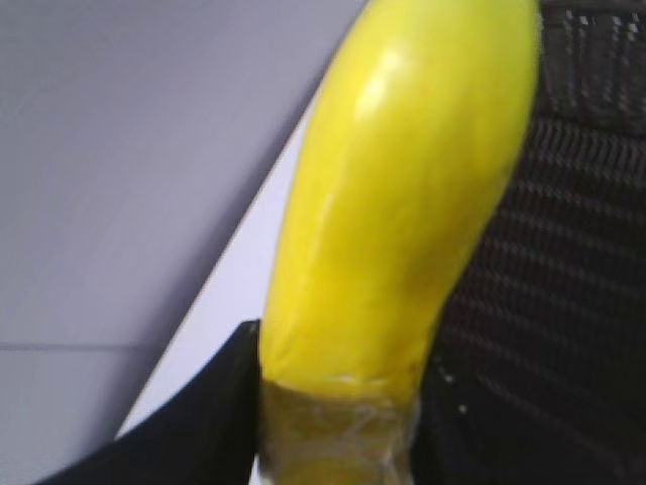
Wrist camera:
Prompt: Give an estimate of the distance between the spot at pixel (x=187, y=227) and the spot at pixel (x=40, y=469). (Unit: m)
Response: 0.250

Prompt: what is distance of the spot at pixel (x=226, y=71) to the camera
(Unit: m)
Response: 0.449

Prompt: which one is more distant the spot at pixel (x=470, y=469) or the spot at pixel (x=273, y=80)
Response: spot at pixel (x=273, y=80)

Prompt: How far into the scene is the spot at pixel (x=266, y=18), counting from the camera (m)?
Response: 0.450

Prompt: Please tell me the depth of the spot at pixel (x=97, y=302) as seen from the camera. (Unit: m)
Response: 0.453

